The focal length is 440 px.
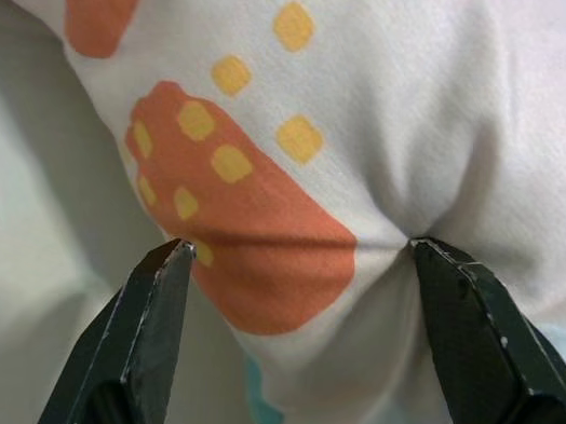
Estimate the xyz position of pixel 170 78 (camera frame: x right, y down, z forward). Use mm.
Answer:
(-27, -32, 105)

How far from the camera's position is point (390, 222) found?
10.5 cm

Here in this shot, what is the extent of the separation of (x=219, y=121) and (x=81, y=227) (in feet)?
0.461

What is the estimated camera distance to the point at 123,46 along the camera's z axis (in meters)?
0.112

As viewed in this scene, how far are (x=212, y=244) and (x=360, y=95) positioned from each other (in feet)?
0.161

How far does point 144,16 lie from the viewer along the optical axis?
0.106 m

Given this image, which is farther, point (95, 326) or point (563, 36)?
point (563, 36)

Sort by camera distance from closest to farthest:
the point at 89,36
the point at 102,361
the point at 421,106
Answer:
the point at 102,361 → the point at 421,106 → the point at 89,36

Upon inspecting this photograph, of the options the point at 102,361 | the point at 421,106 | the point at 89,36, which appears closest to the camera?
the point at 102,361

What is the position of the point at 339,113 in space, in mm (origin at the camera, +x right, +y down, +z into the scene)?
(12, -21, 94)

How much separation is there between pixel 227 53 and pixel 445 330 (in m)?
0.075

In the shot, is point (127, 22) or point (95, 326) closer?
point (95, 326)

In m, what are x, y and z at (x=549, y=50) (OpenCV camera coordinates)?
(0.056, -0.034, 0.096)

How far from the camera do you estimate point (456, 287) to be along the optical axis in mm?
90

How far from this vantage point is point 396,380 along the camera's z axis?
0.109 m

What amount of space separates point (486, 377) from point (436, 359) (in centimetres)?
1.8

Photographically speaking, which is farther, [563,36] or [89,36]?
[89,36]

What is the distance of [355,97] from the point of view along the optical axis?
9.3 cm

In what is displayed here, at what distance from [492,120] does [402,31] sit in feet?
0.082

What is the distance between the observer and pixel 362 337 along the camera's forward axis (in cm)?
11.0

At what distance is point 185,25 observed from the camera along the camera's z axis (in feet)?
0.334

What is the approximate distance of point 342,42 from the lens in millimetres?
91

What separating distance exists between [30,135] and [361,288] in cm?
19.3
